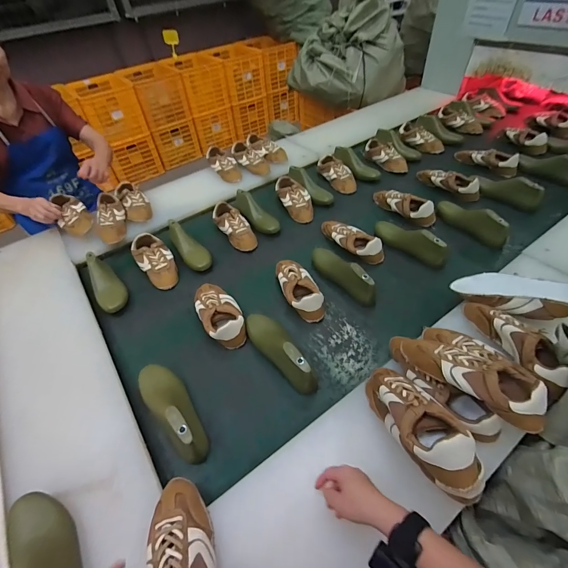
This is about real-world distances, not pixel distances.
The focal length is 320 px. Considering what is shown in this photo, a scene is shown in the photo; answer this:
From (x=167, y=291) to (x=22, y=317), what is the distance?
362mm

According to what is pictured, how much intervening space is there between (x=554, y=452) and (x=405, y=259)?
54.8 cm

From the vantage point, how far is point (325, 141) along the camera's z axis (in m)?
1.453

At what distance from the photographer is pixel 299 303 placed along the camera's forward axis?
0.799 m

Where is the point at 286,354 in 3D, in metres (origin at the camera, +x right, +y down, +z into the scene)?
(0.005, 0.148, 0.671)

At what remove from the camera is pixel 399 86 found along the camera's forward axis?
1852 mm

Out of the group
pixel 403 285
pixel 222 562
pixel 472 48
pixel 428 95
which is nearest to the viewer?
pixel 222 562

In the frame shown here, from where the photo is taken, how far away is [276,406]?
681mm

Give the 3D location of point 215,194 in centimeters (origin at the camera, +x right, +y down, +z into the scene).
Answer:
(-26.4, -34.7, 122.9)

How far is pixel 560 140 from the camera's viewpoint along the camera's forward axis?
1296mm

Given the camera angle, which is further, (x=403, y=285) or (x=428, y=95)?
(x=428, y=95)

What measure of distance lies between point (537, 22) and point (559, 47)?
5.57 inches

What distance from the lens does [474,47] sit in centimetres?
157.6

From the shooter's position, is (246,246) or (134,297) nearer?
(134,297)

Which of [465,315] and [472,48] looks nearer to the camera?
[465,315]

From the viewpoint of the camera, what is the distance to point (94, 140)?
1253 millimetres

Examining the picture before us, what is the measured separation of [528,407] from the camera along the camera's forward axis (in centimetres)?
46.8

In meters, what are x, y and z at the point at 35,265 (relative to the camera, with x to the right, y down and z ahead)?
(-0.786, -0.057, 1.007)

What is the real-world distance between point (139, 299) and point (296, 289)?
0.457 m

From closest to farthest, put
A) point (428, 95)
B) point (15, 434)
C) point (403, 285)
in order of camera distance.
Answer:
point (15, 434) < point (403, 285) < point (428, 95)

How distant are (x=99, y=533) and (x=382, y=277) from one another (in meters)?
0.818

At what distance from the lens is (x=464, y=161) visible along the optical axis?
132.3 centimetres

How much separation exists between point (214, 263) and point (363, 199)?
2.011 ft
